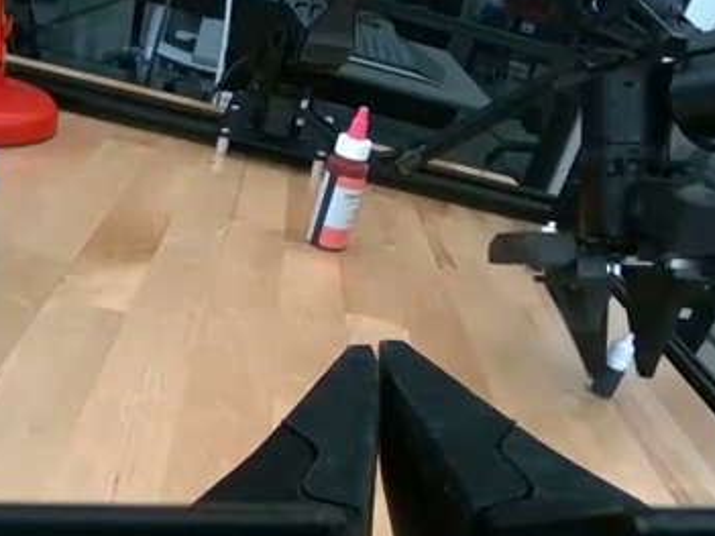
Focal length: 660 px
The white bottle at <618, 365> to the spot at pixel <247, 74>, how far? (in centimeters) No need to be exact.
51 centimeters

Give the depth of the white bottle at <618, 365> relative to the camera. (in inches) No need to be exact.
18 inches

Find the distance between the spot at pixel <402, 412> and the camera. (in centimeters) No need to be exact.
8 centimeters

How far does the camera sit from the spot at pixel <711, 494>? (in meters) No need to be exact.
0.40 meters

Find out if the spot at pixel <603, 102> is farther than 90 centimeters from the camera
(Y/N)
N

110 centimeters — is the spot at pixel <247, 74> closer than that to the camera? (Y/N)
Y

